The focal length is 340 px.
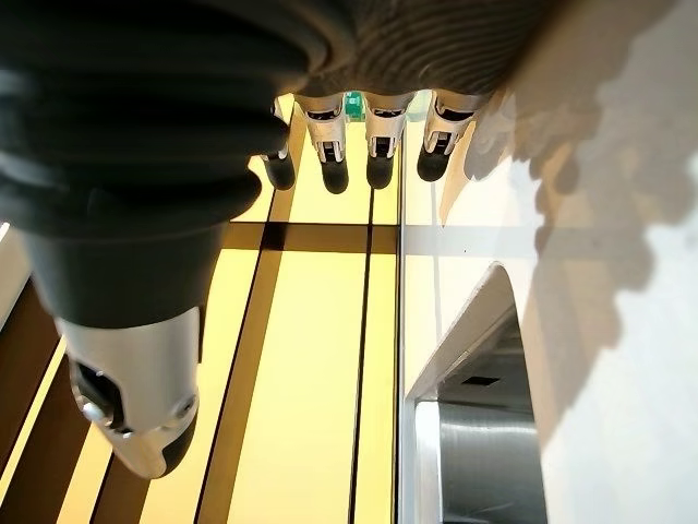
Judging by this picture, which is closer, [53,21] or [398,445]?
[53,21]

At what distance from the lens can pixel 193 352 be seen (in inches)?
2.78

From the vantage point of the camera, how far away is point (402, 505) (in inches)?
17.95

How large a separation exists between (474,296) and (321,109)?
0.082 metres

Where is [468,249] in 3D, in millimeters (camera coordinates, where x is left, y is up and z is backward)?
(-48, 11, -124)

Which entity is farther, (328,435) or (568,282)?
(328,435)

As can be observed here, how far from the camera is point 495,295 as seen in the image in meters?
0.101

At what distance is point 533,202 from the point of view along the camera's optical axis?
0.244 ft

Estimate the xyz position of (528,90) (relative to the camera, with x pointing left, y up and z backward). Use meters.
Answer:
(-0.044, 0.043, -0.079)

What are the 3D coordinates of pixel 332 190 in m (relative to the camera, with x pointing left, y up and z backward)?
(0.001, 0.046, -0.177)

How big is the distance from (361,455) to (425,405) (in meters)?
0.197

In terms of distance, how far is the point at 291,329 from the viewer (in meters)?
0.708

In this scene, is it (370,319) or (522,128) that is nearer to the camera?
(522,128)

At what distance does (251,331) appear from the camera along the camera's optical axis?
2.298 ft

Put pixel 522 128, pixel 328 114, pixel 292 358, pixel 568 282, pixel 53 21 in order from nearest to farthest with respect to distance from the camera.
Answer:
pixel 53 21 < pixel 568 282 < pixel 522 128 < pixel 328 114 < pixel 292 358

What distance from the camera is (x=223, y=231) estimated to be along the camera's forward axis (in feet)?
0.215

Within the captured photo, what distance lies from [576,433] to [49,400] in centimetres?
82.2

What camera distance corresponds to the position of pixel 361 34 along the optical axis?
7.2 centimetres

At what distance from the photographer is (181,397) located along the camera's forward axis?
7.3cm

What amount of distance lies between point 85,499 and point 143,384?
0.758 metres

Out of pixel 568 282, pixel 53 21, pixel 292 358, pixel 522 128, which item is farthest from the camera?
pixel 292 358

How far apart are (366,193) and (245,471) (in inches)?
23.37

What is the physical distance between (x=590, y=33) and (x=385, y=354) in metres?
0.636
